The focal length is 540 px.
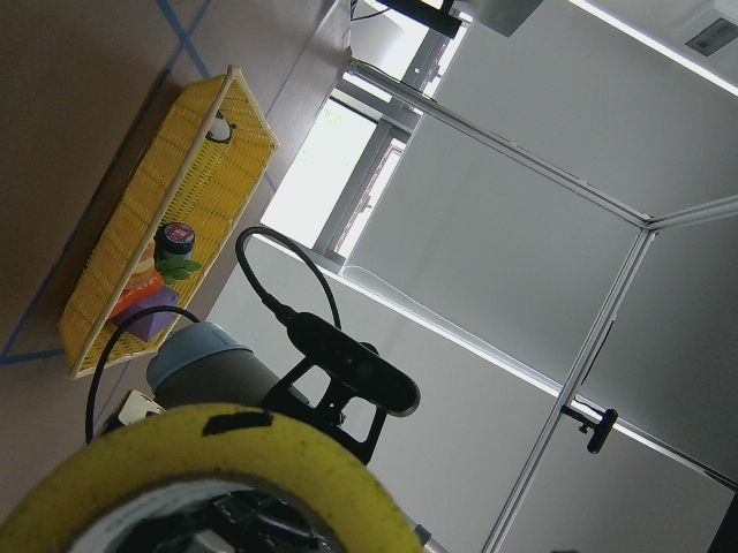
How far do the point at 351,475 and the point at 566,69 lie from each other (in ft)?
9.513

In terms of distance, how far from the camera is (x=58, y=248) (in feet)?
1.853

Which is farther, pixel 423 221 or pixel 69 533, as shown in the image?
pixel 423 221

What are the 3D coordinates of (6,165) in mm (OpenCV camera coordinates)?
(-293, -92, 430)

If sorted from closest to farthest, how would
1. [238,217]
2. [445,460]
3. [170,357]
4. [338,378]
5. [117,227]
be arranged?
[338,378], [170,357], [117,227], [238,217], [445,460]

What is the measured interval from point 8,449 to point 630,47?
9.709ft

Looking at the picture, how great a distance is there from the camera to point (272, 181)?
1316mm

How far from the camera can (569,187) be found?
56.72 inches

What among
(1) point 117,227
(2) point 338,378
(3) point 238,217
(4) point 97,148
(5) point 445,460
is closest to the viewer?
(2) point 338,378

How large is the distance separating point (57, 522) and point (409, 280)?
251.5 cm

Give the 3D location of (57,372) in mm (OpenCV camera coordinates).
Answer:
(-421, 127, 721)

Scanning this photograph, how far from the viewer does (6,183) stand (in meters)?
0.441

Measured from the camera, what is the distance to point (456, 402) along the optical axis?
2.587 metres

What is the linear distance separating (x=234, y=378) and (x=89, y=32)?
1.024 ft

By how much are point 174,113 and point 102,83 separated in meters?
0.135

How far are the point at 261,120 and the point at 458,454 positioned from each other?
2207 mm

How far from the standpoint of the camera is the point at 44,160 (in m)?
0.472

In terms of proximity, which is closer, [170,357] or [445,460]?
[170,357]

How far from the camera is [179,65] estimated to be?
1.992 feet

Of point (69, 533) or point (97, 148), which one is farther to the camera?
point (97, 148)

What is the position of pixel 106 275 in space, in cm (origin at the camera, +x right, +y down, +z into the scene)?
(-30.0, -0.3, 61.3)

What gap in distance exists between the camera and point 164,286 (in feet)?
2.576

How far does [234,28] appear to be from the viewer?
691 millimetres
